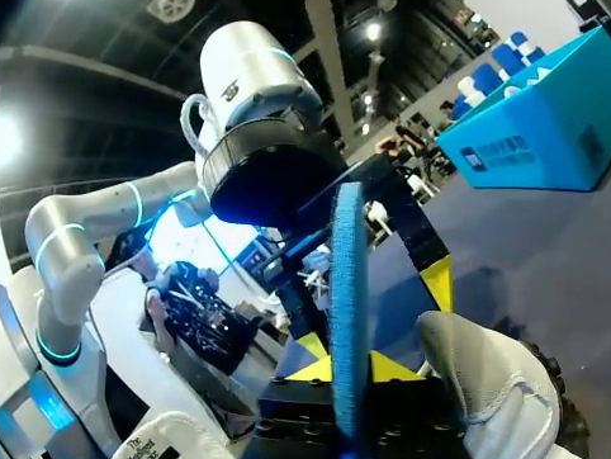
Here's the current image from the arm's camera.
<question>Please compare the spot at pixel column 345, row 38 and the spot at pixel column 382, row 131 and say which is nearer to the camera.</question>
<answer>In this photo, of the spot at pixel column 345, row 38 and the spot at pixel column 382, row 131, the one closer to the camera is the spot at pixel column 345, row 38.</answer>
<question>Guess how far the spot at pixel column 342, row 129 is from the lens. Report lengths in feet.</question>
<answer>From where the picture was taken, the spot at pixel column 342, row 129 is about 22.0 ft away.</answer>
<question>How much is the distance from the spot at pixel column 274, row 279 to the spot at pixel column 342, row 129 in feet?</question>
<answer>Measured point to point, the spot at pixel column 274, row 279 and the spot at pixel column 342, row 129 are 23.3 ft apart.</answer>
<question>what depth is the spot at pixel column 579, row 203 at
Report lengths in feet.</question>
<answer>Relative to the camera, the spot at pixel column 579, row 203 sits at a depth of 0.6 ft.</answer>
<question>Can you tell how much farther the camera is from the spot at pixel column 308, row 48 than from the spot at pixel column 194, row 335 in feet?</question>
<answer>With the spot at pixel column 194, row 335 set to zero depth, the spot at pixel column 308, row 48 sits at 11.9 ft.</answer>
<question>Range to the spot at pixel column 274, row 279 in feet?</question>
<answer>The spot at pixel column 274, row 279 is at a depth of 0.7 ft.</answer>
